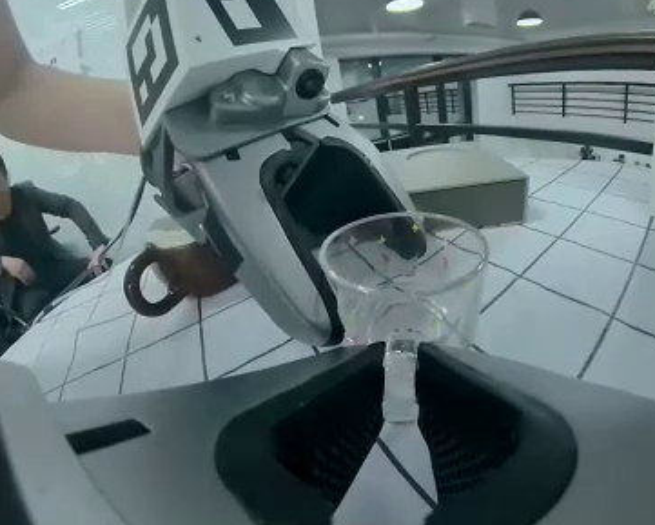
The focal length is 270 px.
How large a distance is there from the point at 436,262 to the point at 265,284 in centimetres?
8.4

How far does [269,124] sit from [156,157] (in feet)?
0.194

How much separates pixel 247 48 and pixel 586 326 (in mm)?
225

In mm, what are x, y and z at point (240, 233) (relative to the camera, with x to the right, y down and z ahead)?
(-35, -11, 111)

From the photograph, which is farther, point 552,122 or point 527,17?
point 552,122

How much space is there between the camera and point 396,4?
2504 mm

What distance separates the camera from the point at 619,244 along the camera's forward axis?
139 mm

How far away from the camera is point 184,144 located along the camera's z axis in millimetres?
109

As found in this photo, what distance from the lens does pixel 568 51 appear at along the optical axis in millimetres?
320

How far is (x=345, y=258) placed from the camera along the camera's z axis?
0.141 metres

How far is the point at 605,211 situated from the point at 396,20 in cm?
510.4

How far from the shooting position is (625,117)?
8.940 ft

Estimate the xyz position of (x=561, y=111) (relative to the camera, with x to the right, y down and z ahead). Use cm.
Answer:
(514.9, -333.5, 408.0)

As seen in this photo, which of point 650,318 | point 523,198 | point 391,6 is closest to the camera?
point 650,318

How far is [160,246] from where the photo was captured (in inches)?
8.20

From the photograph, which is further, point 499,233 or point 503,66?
point 503,66

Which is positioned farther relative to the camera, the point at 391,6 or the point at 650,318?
the point at 391,6

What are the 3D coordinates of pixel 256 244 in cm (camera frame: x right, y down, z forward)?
(-2.8, -0.7, 11.2)

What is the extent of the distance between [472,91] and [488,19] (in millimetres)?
2648

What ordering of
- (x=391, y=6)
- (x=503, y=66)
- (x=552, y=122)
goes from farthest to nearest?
(x=552, y=122)
(x=391, y=6)
(x=503, y=66)

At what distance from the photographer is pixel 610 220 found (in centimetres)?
16.4

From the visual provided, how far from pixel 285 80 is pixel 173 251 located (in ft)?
0.500

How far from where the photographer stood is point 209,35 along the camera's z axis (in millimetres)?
91
